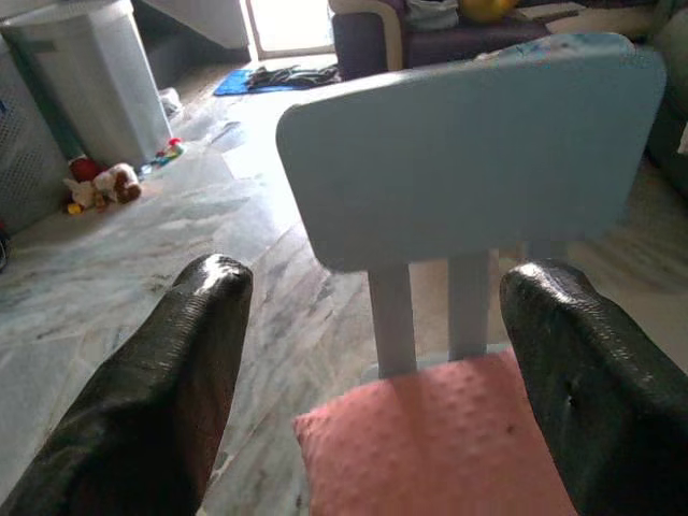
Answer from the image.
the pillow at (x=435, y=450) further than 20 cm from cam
Yes
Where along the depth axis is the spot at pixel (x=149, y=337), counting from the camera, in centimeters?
6.8 cm or so.
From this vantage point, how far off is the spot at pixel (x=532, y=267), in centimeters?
9.4 cm from the camera.
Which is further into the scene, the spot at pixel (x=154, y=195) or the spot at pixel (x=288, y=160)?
Looks like the spot at pixel (x=154, y=195).
